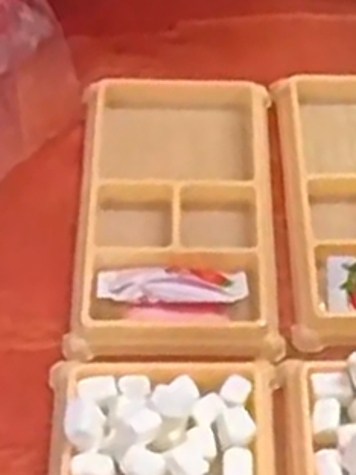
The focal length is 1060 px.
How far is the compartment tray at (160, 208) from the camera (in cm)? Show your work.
Edges: (173, 79), (173, 358)
Real size ≈ 11.3 cm
Apparent size = 358 - 79 = 279 px
Depth = focal length × real size / apparent size = 1060 × 11.3 / 279 = 42.9 cm
